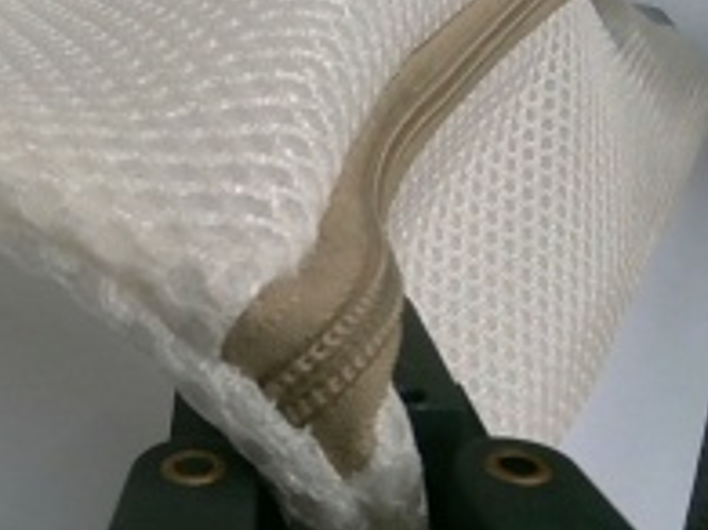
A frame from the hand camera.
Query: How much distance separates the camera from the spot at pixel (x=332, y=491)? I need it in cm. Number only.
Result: 7.2
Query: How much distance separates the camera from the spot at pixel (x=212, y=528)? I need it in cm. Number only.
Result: 6.1
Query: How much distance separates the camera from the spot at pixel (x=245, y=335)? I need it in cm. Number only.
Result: 7.2
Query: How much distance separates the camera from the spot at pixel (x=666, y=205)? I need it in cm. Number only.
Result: 22.9
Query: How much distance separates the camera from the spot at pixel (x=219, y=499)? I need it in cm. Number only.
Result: 6.6
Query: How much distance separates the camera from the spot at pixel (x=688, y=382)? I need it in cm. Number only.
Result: 19.3
